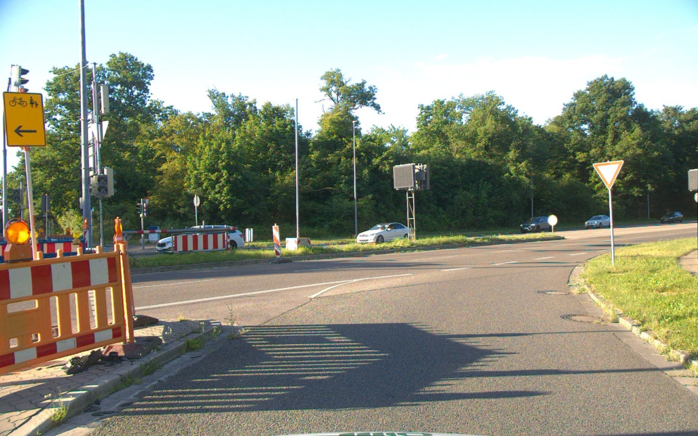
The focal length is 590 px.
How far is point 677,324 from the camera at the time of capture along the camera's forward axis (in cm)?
750

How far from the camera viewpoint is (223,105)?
79.2 m

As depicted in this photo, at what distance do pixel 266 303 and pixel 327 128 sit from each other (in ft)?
172

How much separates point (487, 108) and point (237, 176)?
3787 centimetres

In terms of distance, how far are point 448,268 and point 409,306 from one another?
8.00 meters

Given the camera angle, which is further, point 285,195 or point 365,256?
point 285,195

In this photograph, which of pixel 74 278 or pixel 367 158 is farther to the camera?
pixel 367 158

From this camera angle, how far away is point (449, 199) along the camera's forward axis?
221 feet

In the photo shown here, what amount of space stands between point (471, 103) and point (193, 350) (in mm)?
71510

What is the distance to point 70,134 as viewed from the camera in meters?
61.6

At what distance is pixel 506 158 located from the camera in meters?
72.1

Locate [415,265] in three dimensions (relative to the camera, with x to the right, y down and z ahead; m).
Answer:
(1.95, 1.57, 18.81)

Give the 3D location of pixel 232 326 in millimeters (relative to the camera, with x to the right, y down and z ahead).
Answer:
(-1674, 1467, 8037)

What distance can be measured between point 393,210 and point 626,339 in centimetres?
5174

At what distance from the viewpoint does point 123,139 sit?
6858 cm

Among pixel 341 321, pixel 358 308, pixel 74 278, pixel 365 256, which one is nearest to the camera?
pixel 74 278

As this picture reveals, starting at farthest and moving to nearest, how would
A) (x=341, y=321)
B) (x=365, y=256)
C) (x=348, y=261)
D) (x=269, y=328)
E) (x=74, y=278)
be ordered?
(x=365, y=256), (x=348, y=261), (x=341, y=321), (x=269, y=328), (x=74, y=278)

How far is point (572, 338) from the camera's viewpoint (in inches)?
292

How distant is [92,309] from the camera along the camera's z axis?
415 inches

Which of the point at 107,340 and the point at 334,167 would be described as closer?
the point at 107,340

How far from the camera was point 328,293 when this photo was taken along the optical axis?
11.8 meters

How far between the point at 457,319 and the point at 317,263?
1166 centimetres

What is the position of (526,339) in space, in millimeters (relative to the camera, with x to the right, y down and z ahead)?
(2176, 1514, 7434)
